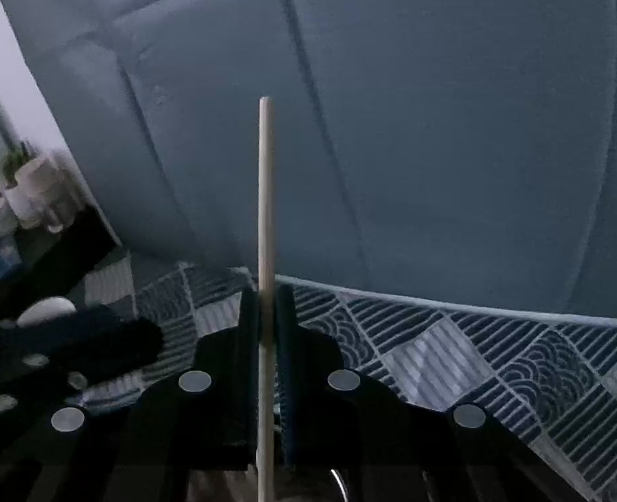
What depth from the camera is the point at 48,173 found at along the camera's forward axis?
48.1cm

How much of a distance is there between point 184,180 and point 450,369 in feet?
1.053

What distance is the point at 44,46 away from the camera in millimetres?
353

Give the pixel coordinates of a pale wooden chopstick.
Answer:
(266, 223)

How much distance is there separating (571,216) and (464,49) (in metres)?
0.145

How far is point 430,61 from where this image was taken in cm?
22.7

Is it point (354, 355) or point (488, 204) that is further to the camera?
point (354, 355)

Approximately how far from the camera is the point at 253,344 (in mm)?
99

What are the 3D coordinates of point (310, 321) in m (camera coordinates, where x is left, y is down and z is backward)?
(-0.003, 0.070, -0.410)

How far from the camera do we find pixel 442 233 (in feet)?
1.056

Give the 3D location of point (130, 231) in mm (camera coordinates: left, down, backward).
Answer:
(250, -23, -540)

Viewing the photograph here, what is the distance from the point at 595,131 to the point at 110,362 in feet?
0.940

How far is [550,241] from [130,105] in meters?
0.403

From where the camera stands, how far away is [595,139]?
21.1cm

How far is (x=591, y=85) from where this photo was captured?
0.190 m

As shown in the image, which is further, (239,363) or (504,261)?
(504,261)

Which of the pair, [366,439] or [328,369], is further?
[328,369]

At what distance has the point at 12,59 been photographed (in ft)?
1.289
